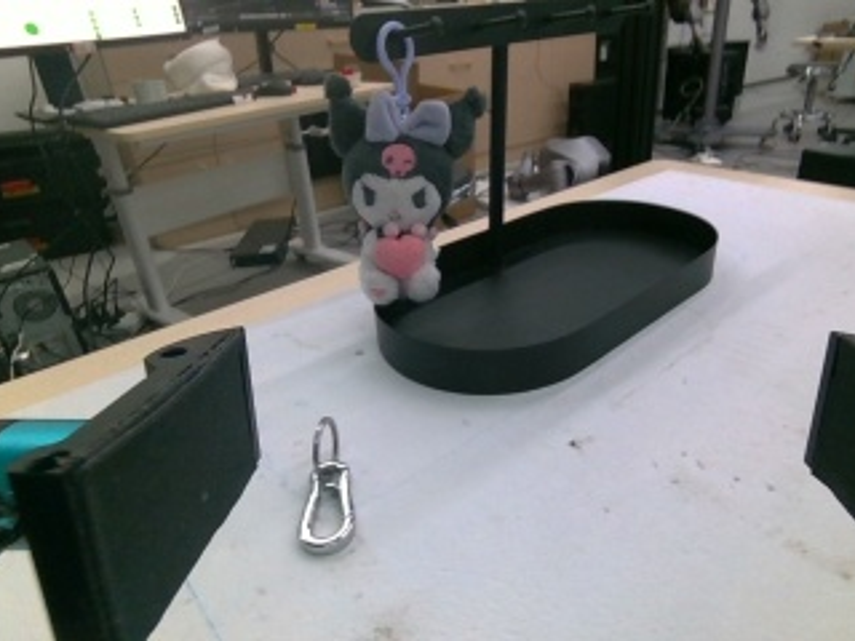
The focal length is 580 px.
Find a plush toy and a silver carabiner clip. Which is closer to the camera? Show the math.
Plush toy: at (399, 145), depth: about 33.1 cm
Silver carabiner clip: at (329, 471), depth: about 27.9 cm
Comparison: 27.9 < 33.1
Answer: silver carabiner clip
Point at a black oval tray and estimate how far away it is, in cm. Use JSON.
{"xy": [570, 276], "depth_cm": 46.0}
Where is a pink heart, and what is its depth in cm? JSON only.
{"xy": [399, 252], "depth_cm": 35.5}
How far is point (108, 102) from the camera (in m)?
1.46
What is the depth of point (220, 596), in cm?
22.2
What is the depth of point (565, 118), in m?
3.42
